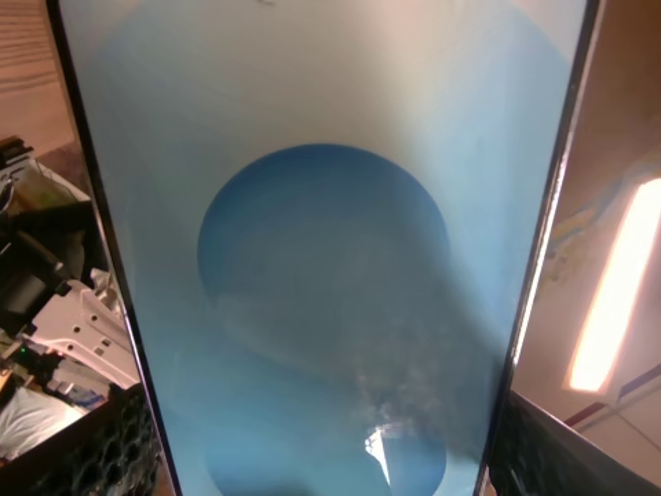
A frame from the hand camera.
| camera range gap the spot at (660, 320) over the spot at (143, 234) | 93.7 inches |
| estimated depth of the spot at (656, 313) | 96.3 inches |
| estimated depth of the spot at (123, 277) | 2.8 inches |
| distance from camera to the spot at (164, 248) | 2.7 inches |
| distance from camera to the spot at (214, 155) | 2.5 inches |
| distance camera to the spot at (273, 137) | 2.5 inches |
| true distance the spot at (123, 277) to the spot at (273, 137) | 1.3 inches |
